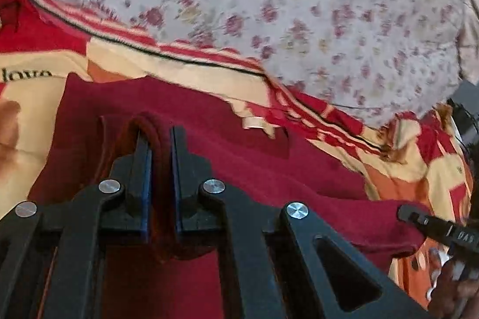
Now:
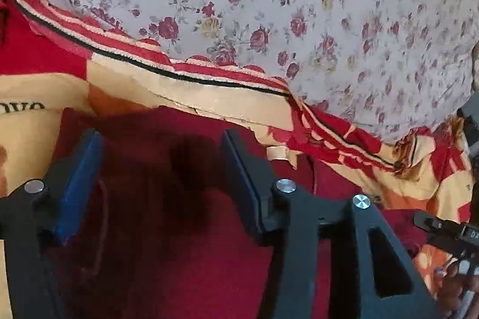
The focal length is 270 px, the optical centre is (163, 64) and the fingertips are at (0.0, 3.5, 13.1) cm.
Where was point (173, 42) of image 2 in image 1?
[159, 28]
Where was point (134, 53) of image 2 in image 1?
[126, 37]
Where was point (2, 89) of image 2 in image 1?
[15, 63]
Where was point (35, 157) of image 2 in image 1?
[43, 111]
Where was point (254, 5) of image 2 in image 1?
out of view
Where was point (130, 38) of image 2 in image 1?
[122, 25]
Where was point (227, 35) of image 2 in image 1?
[205, 21]
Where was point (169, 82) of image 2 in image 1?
[155, 61]
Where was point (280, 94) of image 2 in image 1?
[255, 74]
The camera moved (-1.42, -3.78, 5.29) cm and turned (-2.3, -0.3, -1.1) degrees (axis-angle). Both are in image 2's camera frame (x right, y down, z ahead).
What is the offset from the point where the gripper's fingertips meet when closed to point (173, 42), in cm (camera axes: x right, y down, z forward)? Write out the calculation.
Same point in image 1: (159, 28)
Lens distortion: small
Without the rotation = (159, 28) rotated by (2.3, 0.3, 1.1) degrees = (161, 17)
Disparity in y = 17 - 42 = -25 px
Pixels from centre = 17 - 64 = -47 px
Depth = (focal length * move down - pixels from centre * move ahead) / disparity = (270 * (-3.78) - (-47) * 5.29) / (-25) = (-1020.6 - (-248.63)) / (-25) = -771.97 / (-25) = 30.9 cm
Right of the camera = (x - centre x) * depth / focal length = (173 - 163) * 30.9 / 270 = 1.1 cm
Down from the camera = (y - centre y) * depth / focal length = (42 - 64) * 30.9 / 270 = -2.5 cm
Offset = (right, down, depth) - fingertips = (1.1, -2.5, 30.9) - (0.0, 3.5, 13.1) = (1.1, -6.0, 17.8) cm
Would closing now pinch that exact spot? no
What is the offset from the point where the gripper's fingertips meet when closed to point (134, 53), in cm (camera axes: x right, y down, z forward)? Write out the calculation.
Same point in image 1: (126, 37)
Lens distortion: small
Without the rotation = (126, 37) rotated by (2.3, 0.3, 1.1) degrees = (128, 25)
Disparity in y = 25 - 53 = -28 px
Pixels from centre = 25 - 64 = -39 px
Depth = (focal length * move down - pixels from centre * move ahead) / disparity = (270 * (-3.78) - (-39) * 5.29) / (-28) = (-1020.6 - (-206.31)) / (-28) = -814.29 / (-28) = 29.1 cm
Right of the camera = (x - centre x) * depth / focal length = (134 - 163) * 29.1 / 270 = -3.1 cm
Down from the camera = (y - centre y) * depth / focal length = (53 - 64) * 29.1 / 270 = -1.2 cm
Offset = (right, down, depth) - fingertips = (-3.1, -1.2, 29.1) - (0.0, 3.5, 13.1) = (-3.1, -4.7, 16.0) cm
Would closing now pinch that exact spot? no
